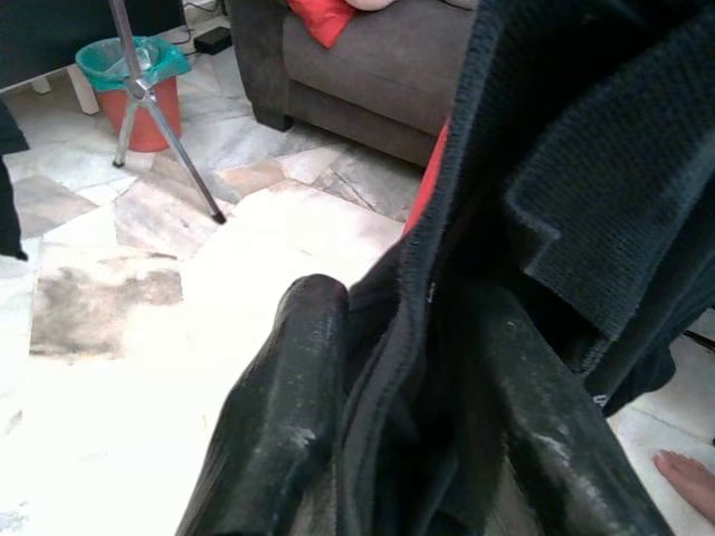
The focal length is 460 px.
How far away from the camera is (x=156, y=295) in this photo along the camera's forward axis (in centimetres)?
96.1

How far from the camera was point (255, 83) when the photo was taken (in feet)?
4.404

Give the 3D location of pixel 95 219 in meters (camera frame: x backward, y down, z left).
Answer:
(-1.089, -0.115, 0.651)

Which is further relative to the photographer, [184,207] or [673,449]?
[184,207]

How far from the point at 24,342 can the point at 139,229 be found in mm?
344

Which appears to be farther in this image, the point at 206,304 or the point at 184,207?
the point at 184,207

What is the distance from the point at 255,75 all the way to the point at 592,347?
1.415 meters

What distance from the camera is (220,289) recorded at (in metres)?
0.993

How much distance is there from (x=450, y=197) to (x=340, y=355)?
2.9 centimetres

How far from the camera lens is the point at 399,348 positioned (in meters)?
0.078

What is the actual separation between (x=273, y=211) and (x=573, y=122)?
116.0 cm

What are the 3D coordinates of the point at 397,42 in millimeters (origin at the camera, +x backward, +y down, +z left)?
(-1141, -569, -87)

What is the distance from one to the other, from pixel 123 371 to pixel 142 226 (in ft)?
1.299

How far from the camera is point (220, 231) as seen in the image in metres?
1.111

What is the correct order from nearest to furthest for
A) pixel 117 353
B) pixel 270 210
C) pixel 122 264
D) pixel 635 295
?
1. pixel 635 295
2. pixel 117 353
3. pixel 122 264
4. pixel 270 210

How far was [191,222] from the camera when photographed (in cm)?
111.8

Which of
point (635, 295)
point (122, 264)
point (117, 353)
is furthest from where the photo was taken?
point (122, 264)

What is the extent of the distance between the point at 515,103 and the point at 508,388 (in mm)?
41

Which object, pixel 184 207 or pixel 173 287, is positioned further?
pixel 184 207

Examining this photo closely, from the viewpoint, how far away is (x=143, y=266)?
3.310 ft

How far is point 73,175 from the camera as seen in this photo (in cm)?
118.5

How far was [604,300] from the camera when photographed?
0.247ft

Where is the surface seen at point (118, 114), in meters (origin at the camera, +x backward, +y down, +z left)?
(-1.200, -0.409, 0.654)
